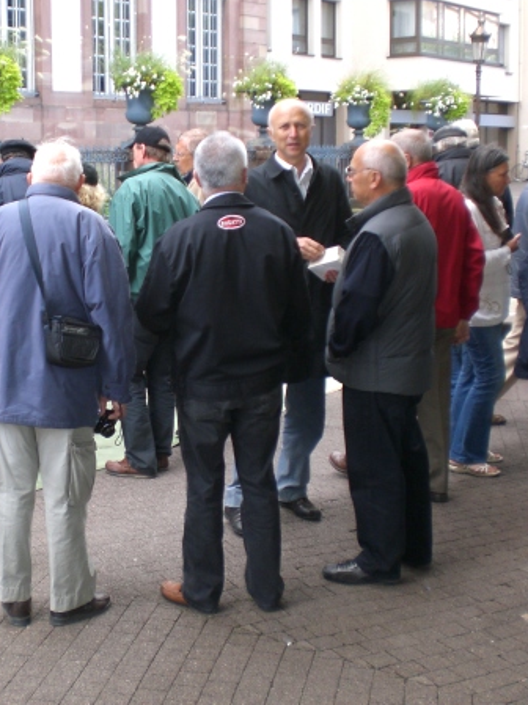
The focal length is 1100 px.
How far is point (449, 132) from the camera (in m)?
6.35
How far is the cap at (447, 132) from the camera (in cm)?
640.6
